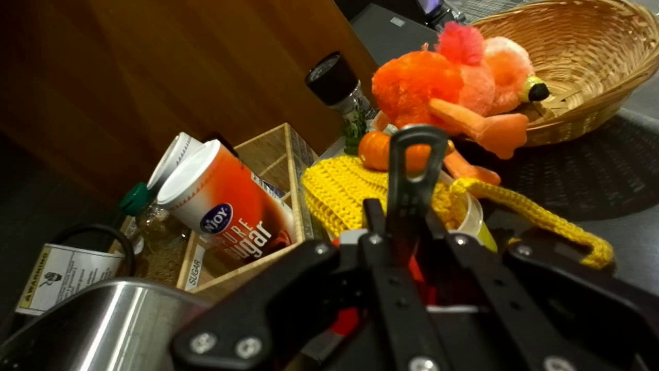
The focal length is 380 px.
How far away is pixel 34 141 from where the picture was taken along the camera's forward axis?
0.558 metres

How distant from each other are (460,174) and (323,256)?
0.211 m

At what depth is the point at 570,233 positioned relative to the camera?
0.898ft

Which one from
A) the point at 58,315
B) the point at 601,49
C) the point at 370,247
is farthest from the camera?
the point at 601,49

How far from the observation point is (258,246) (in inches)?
13.67

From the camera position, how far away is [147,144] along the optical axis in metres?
0.585

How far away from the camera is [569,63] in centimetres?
38.0

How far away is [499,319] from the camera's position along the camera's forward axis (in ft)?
0.275

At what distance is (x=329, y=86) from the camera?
44.6cm

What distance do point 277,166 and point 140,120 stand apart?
0.764 ft

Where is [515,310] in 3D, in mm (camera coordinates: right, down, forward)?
(42, 29, 86)

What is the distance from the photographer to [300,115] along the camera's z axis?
0.592 meters

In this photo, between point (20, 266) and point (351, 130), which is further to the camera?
point (20, 266)

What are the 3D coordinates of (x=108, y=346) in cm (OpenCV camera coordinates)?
(-12.1, 8.8, 20.6)

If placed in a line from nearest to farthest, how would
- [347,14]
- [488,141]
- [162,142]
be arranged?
[488,141], [162,142], [347,14]

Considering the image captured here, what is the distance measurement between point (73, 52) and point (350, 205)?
0.436m

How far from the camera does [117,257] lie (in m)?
0.377

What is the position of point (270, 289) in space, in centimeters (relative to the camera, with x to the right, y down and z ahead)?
(-1.6, 2.8, 10.1)

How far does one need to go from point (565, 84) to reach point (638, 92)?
6.2cm

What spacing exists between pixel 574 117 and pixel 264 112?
422 millimetres

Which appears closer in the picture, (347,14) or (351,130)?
(351,130)

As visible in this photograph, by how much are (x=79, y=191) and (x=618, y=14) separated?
2.353ft

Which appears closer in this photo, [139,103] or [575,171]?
[575,171]
